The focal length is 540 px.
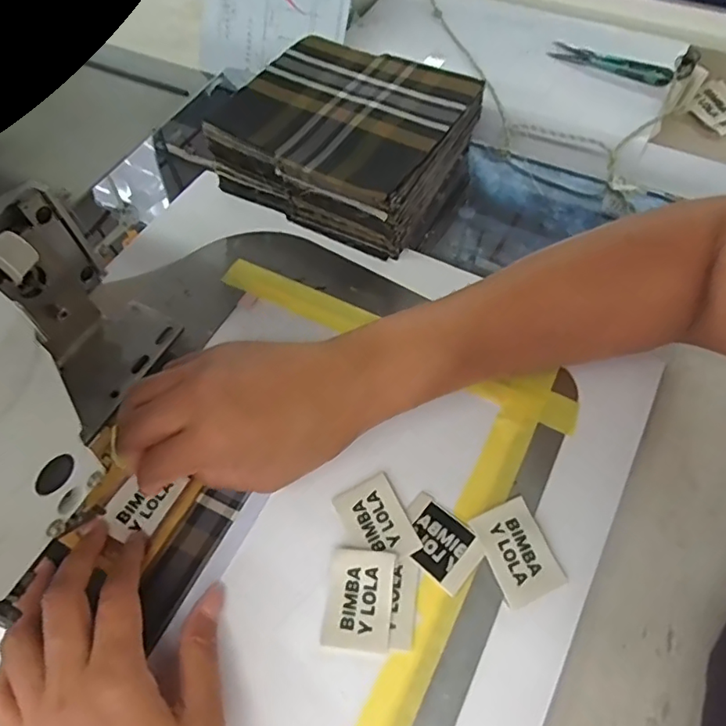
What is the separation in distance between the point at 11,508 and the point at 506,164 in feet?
1.39

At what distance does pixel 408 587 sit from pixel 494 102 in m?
0.40

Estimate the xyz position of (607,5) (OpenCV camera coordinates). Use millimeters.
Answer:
(281, -412, 623)

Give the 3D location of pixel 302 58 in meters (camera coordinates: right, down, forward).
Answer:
(-0.051, -0.257, 0.456)

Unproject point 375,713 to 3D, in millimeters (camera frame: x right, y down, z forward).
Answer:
(6, 170, 261)

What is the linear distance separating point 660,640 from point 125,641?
274 mm

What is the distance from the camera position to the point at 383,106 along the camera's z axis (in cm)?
41.4

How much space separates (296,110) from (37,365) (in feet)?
1.02

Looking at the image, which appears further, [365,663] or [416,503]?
[416,503]

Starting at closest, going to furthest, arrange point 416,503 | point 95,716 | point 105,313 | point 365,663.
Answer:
1. point 95,716
2. point 365,663
3. point 416,503
4. point 105,313

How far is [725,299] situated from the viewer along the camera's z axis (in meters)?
0.28

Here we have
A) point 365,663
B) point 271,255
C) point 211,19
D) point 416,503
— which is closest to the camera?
point 365,663

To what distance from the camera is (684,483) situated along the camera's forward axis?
334 mm

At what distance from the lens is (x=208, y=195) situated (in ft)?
1.49

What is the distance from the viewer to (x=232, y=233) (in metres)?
0.44

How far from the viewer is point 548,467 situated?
1.059ft

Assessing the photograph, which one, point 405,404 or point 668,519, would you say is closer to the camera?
point 405,404

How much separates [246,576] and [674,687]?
0.23 metres

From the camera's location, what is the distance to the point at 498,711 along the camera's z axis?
0.868 feet

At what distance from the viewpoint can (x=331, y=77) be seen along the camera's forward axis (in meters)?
0.44

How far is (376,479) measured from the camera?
0.32 metres

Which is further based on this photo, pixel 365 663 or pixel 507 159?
pixel 507 159

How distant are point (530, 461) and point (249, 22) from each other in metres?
0.50
